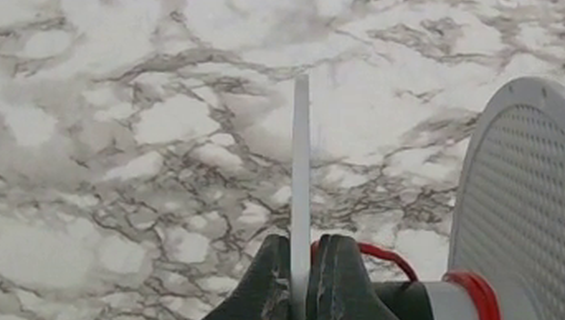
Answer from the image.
Input: Say the depth of the spot at pixel (104, 101). Report lengths in millimeters. Just the number.
Output: 526
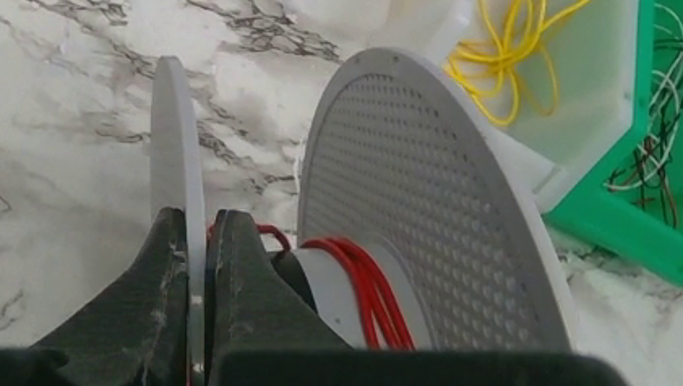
Input: Say the depth of the spot at pixel (500, 104). Report lengths in millimeters. Just the number.
Output: 436
